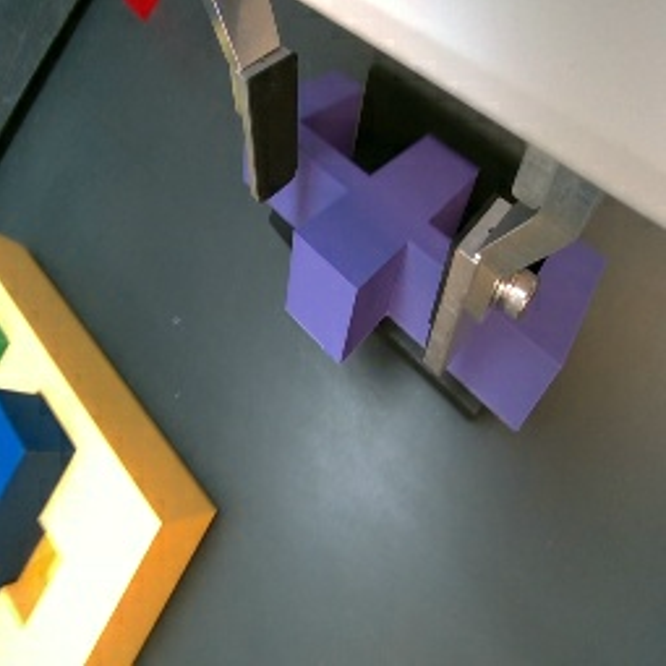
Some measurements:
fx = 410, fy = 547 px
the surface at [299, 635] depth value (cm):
21.7
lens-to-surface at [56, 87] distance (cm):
33.8
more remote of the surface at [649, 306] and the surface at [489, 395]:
surface at [649, 306]
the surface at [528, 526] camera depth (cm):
19.8
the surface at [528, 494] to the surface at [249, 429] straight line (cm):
15.3
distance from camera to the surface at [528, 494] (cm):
20.0
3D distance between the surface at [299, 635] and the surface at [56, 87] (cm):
37.3
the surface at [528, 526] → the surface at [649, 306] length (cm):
9.9
